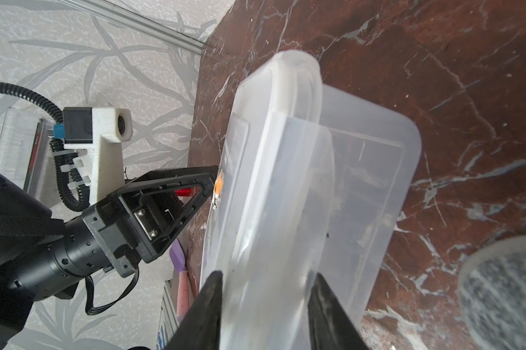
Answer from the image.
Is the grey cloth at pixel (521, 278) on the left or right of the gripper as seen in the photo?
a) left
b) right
b

